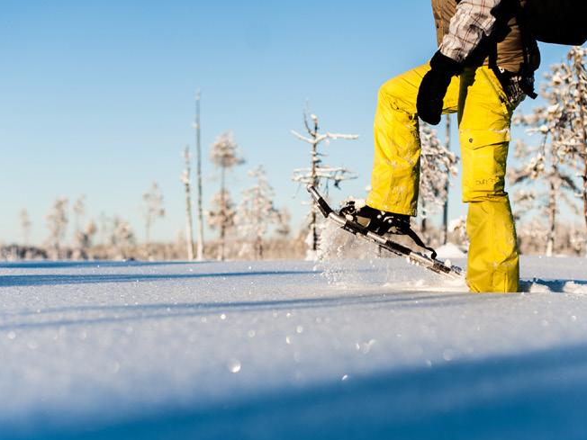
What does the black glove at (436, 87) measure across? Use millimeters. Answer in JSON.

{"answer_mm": 92}

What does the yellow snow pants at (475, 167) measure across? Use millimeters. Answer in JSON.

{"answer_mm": 535}

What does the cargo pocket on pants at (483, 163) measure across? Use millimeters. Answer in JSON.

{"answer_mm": 155}

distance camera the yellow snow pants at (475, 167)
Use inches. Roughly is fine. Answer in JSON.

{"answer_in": 109}

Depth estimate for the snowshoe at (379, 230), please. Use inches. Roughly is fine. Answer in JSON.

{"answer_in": 112}

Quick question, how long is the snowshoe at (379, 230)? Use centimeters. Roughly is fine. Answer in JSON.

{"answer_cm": 63}

